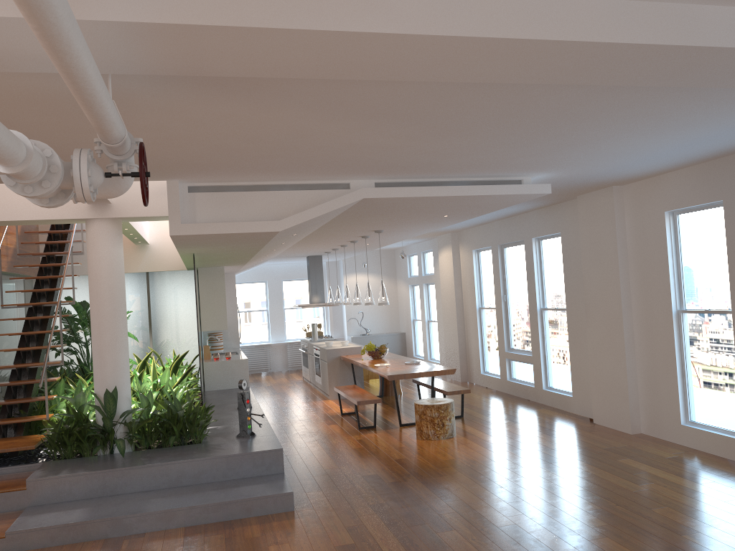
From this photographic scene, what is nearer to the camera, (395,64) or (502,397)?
(395,64)

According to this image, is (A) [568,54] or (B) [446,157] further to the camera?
(B) [446,157]

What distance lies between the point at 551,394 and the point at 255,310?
8.32 meters

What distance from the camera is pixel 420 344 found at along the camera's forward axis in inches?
557

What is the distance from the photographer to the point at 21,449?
5.69 m

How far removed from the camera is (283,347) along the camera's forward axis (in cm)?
1513

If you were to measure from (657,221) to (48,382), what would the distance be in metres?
7.39

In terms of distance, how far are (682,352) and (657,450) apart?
0.99m

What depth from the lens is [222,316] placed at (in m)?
9.84

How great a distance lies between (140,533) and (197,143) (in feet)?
9.80

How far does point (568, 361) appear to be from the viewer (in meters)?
8.36

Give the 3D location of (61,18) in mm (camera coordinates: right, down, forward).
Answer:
(-708, -595, 1472)

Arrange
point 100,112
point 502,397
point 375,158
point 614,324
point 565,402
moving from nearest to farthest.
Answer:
point 100,112, point 375,158, point 614,324, point 565,402, point 502,397

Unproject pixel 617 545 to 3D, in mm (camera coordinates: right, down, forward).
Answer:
(1595, 1723, 4058)

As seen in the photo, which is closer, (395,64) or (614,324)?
(395,64)

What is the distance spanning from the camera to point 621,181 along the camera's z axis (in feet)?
22.0

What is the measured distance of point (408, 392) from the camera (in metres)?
10.7

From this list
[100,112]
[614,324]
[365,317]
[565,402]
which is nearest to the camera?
[100,112]

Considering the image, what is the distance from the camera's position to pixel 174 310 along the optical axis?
33.8 ft

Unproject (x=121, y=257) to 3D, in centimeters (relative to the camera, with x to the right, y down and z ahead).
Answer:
(-237, -18, 613)

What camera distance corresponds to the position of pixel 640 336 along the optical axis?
6.83 meters

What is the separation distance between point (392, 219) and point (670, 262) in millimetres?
2931

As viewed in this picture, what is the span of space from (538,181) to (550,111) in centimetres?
267
